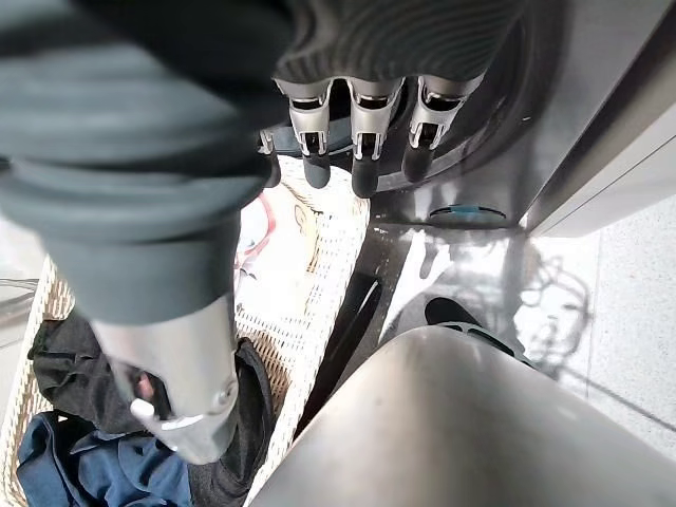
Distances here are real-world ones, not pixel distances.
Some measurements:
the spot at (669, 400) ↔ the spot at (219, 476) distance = 25.5 inches.
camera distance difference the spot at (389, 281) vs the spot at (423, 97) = 21.3 inches.
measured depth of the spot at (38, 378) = 14.3 inches.
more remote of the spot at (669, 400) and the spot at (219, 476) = The spot at (669, 400).
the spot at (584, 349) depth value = 21.2 inches.
